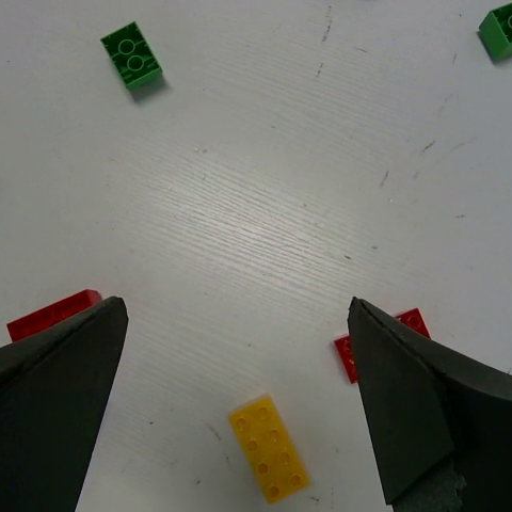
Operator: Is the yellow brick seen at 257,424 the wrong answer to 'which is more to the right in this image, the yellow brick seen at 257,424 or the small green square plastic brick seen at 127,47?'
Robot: No.
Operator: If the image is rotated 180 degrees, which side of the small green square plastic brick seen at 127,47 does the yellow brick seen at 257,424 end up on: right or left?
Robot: Left.
